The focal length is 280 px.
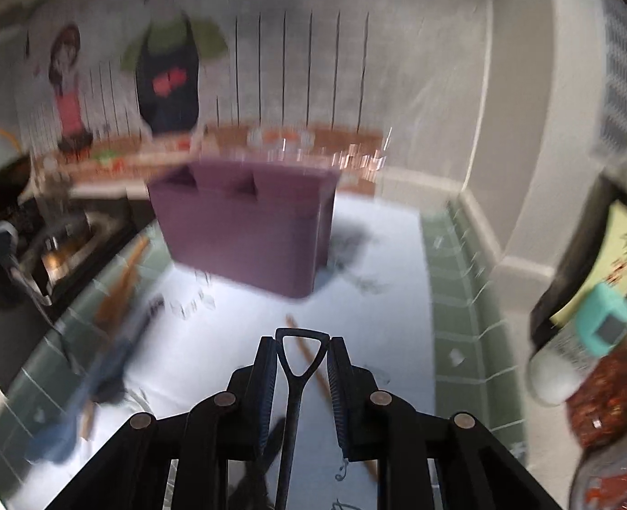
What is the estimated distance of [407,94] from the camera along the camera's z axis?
1.154 feet

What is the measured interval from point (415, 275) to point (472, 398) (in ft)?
0.516

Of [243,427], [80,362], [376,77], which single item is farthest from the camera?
[376,77]

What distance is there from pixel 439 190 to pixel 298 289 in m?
0.300

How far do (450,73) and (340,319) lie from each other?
379 millimetres

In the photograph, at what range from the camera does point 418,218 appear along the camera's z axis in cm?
41.8

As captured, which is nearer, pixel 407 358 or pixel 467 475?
pixel 467 475

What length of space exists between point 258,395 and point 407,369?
174mm

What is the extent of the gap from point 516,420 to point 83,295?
1.499 feet

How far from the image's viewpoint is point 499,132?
0.278 metres

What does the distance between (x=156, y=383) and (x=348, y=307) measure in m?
0.190

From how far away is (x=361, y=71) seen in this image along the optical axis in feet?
1.141

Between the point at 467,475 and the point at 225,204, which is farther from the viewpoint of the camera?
the point at 225,204

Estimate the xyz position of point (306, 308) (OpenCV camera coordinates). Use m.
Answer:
(-0.006, 0.051, 0.266)

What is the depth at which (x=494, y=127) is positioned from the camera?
0.964 ft

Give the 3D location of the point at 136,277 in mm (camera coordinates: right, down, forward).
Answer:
(-212, 23, 286)

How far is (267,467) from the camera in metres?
0.144

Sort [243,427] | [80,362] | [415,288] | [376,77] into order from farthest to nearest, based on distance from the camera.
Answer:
[376,77], [415,288], [80,362], [243,427]

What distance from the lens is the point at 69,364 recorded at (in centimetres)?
18.0

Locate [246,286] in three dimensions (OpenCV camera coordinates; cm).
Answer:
(-6.9, 3.2, 28.2)

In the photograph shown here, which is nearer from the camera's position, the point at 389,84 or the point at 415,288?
the point at 415,288

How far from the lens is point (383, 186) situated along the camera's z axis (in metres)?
0.436

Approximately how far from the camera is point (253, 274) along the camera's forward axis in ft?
0.876
